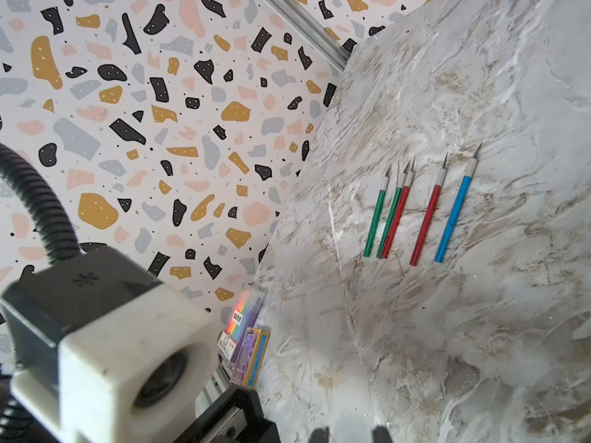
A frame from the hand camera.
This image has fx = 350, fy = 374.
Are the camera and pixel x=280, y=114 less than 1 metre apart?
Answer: Yep.
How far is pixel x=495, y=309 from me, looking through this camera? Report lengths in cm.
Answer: 26.9 centimetres.
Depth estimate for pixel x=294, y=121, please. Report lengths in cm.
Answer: 84.6 centimetres.
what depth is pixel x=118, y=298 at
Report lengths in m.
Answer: 0.101 metres.
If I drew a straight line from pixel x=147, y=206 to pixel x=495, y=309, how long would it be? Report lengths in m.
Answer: 0.660 metres.
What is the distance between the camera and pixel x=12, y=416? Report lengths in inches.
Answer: 5.0 inches.
